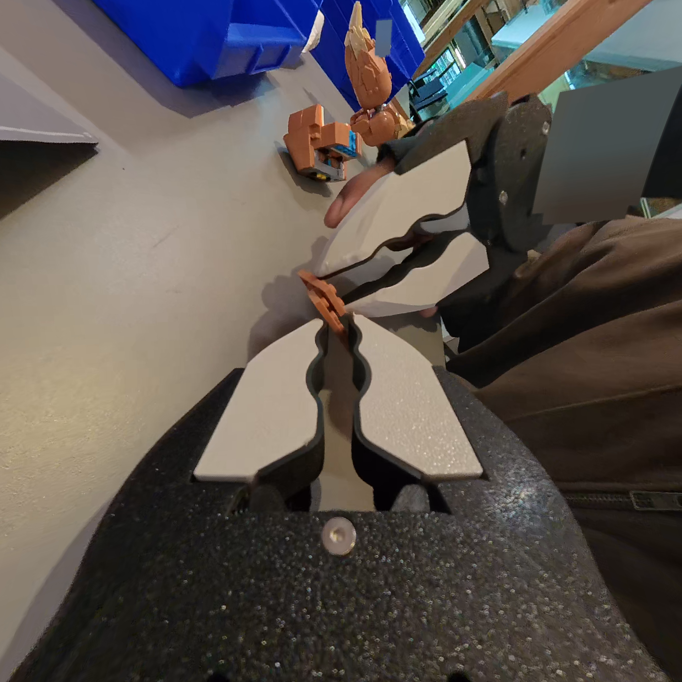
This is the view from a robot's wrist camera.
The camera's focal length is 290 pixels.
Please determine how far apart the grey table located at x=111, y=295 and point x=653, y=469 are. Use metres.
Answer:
0.316 m
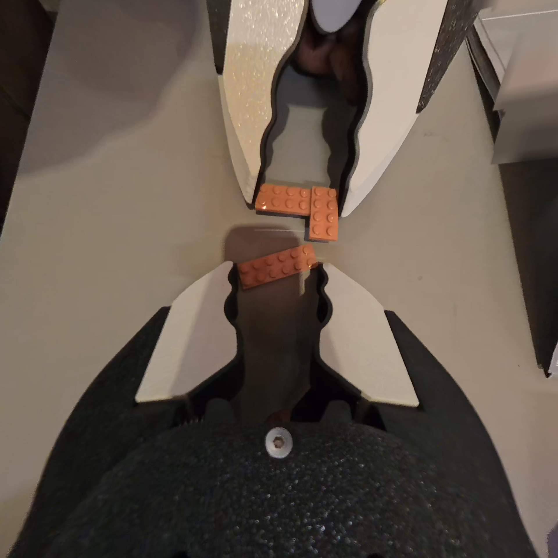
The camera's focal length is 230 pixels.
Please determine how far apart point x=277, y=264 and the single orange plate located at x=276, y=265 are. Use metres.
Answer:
0.001 m
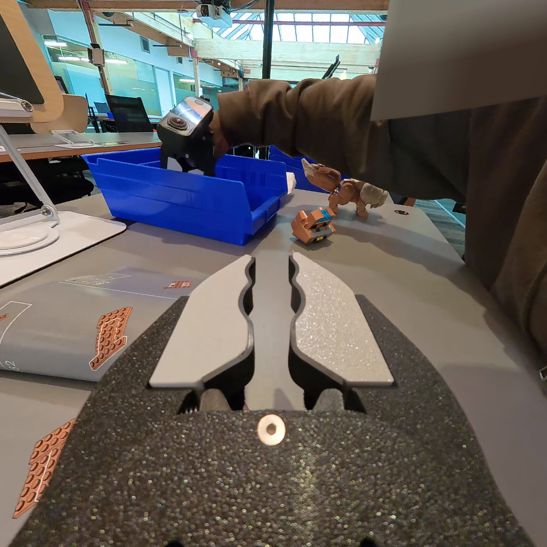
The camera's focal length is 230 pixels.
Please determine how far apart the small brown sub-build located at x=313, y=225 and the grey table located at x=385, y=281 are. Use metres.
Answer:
0.137 m
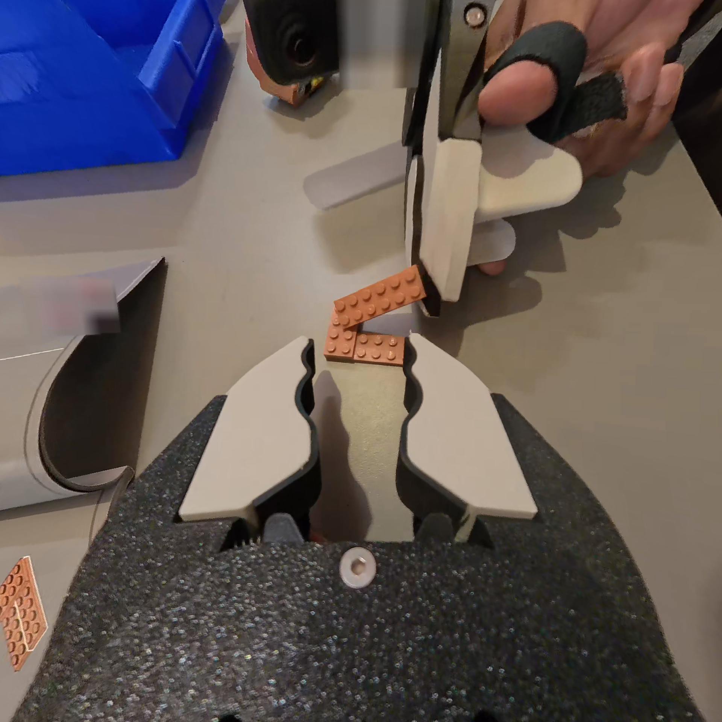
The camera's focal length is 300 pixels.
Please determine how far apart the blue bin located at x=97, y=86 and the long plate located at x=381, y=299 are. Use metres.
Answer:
0.236 m
